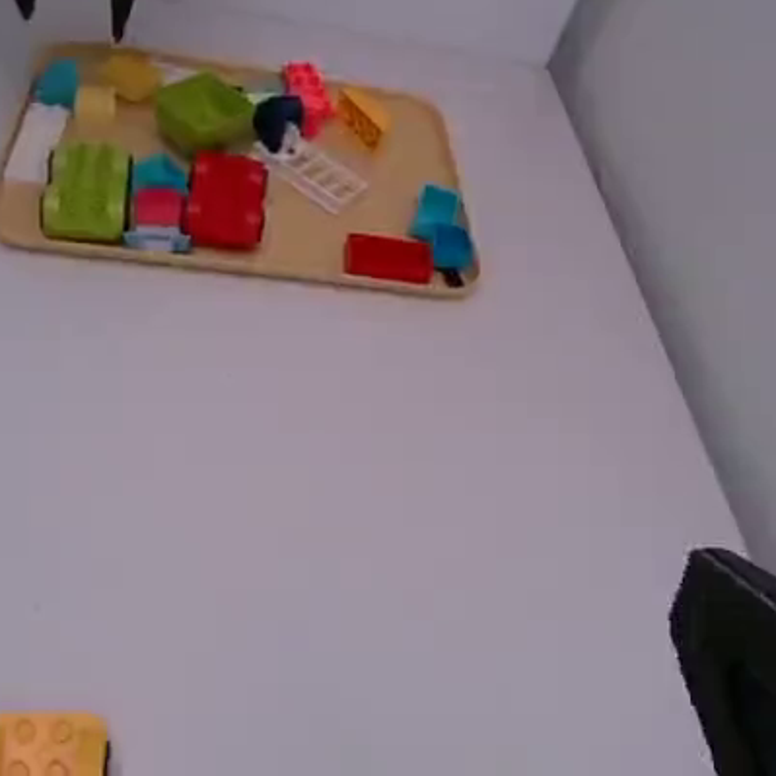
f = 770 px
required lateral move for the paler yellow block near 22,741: left
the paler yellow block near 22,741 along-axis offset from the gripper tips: 143 mm
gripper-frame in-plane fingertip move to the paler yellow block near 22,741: left: 126 mm, then down: 235 mm
